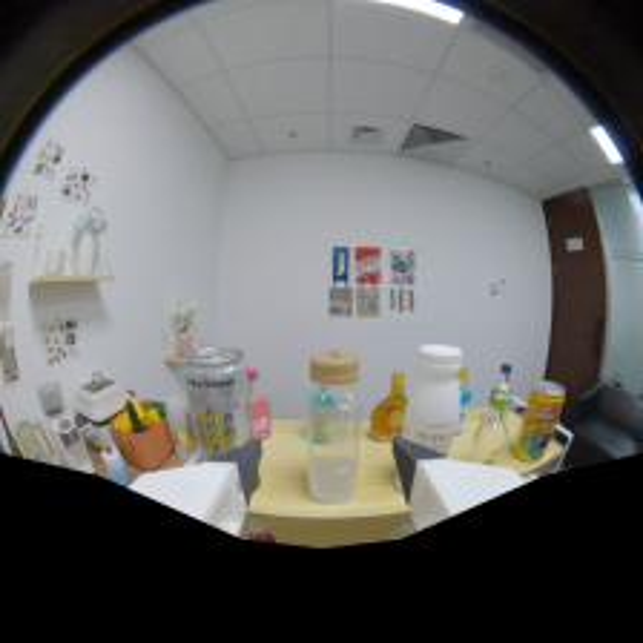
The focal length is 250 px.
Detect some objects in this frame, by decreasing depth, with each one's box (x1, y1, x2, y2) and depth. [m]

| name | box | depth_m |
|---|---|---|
| brown basket | [109, 419, 175, 471] | 0.536 |
| pink bottle | [247, 367, 273, 439] | 0.305 |
| amber glass bottle | [370, 373, 408, 442] | 0.300 |
| clear bottle with green cap | [471, 393, 508, 465] | 0.192 |
| clear bottle with tan lid | [307, 350, 362, 502] | 0.186 |
| white plastic bottle | [402, 344, 462, 456] | 0.184 |
| silver beverage can | [187, 347, 253, 456] | 0.175 |

